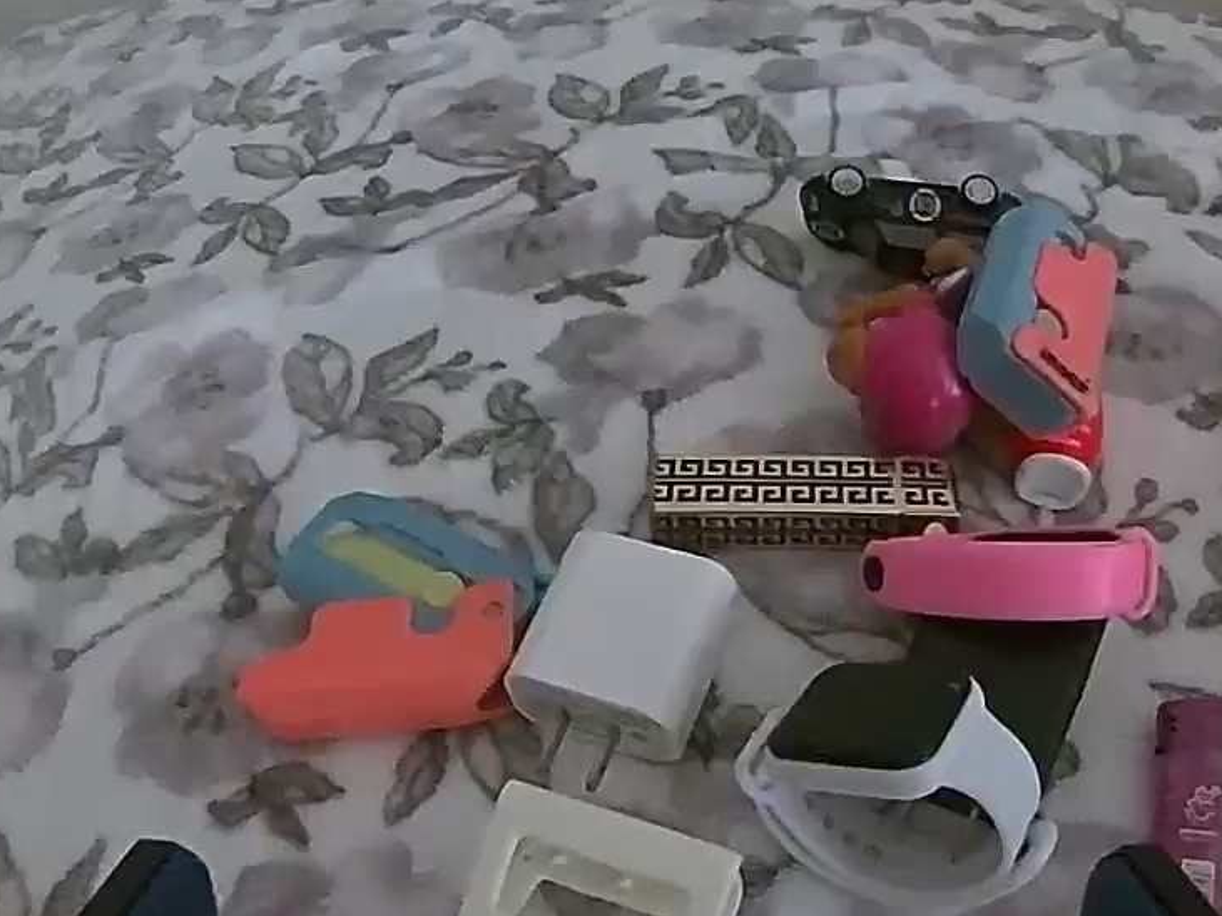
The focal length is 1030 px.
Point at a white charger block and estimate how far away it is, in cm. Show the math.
Location: (624, 646)
Opposite edges: (593, 726), (658, 547)
Size in pixels = sqrt((658 - 593)^2 + (726 - 547)^2) = 190 px
Physical size ≈ 4.4 cm
Distance from the camera = focal length * physical size / size in pixels = 1030 * 4.4 / 190 = 23.9 cm
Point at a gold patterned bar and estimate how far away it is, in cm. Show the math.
Location: (804, 505)
Opposite edges: (651, 503), (958, 503)
Size in pixels = 958 - 651 = 307 px
Physical size ≈ 7.9 cm
Distance from the camera = focal length * physical size / size in pixels = 1030 * 7.9 / 307 = 26.5 cm
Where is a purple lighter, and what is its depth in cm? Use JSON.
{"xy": [1199, 786], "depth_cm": 20.5}
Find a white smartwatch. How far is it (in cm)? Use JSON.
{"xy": [900, 764], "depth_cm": 17.9}
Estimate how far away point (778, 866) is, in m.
0.219
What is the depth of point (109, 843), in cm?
23.5
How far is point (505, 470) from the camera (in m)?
0.296
